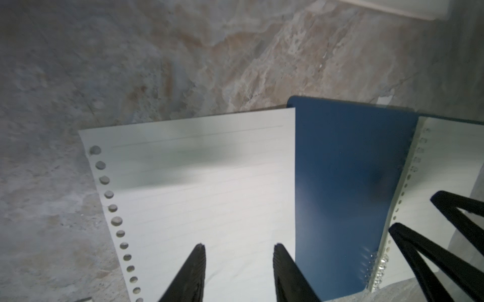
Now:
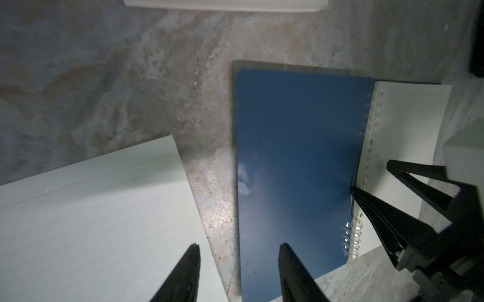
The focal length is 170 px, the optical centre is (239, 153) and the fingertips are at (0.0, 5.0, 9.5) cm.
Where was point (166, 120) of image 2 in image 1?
[290, 94]
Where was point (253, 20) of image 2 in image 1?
[378, 18]
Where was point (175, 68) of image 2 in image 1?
[309, 49]
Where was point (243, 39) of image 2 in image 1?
[366, 35]
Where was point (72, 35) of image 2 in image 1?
[247, 4]
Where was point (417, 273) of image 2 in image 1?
out of view
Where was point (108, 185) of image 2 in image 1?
[235, 141]
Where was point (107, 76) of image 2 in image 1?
[260, 44]
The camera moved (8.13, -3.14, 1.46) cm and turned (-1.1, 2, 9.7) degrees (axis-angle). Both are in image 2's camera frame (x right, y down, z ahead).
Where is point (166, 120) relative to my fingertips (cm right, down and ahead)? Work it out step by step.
In image 1: (290, 94)
Lens distortion: small
With the camera's turn undone = (290, 94) rotated by (1.1, -2, -9.7) degrees = (273, 84)
Disparity in x = 273 - 166 = 107 px
Pixels from centre = 273 - 239 = 34 px
Depth = (focal length × move right - pixels from centre × move ahead) / disparity = (170 × 8.13 - 34 × 1.46) / 107 = (1382.1 - 49.64) / 107 = 1332.46 / 107 = 12.5 cm
Right of the camera ≈ -5.3 cm
Down from the camera ≈ -2.2 cm
From the fingertips = (right, down, depth) - fingertips = (-5.3, -2.2, 12.5) - (0.0, 5.0, 9.5) = (-5.3, -7.2, 3.0) cm
Between the fingers? no
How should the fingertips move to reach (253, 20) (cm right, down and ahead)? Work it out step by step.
In image 1: (378, 18)
Lens distortion: small
With the camera's turn undone = (378, 18) rotated by (1.1, -2, -9.7) degrees = (346, -5)
Disparity in x = 346 - 253 = 93 px
Pixels from centre = 346 - 239 = 107 px
Depth = (focal length × move right - pixels from centre × move ahead) / disparity = (170 × 8.13 - 107 × 1.46) / 93 = (1382.1 - 156.22) / 93 = 1225.88 / 93 = 13.2 cm
Right of the camera ≈ 1.1 cm
Down from the camera ≈ -9.8 cm
From the fingertips = (right, down, depth) - fingertips = (1.1, -9.8, 13.2) - (0.0, 5.0, 9.5) = (1.1, -14.8, 3.7) cm
Between the fingers? no
